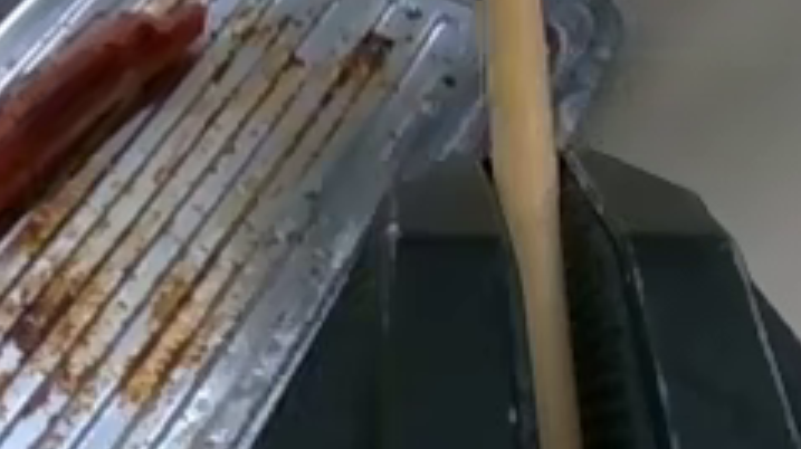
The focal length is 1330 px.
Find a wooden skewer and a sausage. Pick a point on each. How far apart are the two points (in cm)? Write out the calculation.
Wooden skewer: at (521, 149), depth: about 9.6 cm
Sausage: at (1, 159), depth: about 27.0 cm
Difference in the image plane: about 9.0 cm
Depth difference = 27.0 - 9.6 = 17.4 cm
Straight-line distance = sqrt(difference in the image plane^2 + depth difference^2) = sqrt(9.0^2 + 17.4^2) = 19.6 cm
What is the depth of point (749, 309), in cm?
7.2
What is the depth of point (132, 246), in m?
0.273
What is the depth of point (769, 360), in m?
0.069
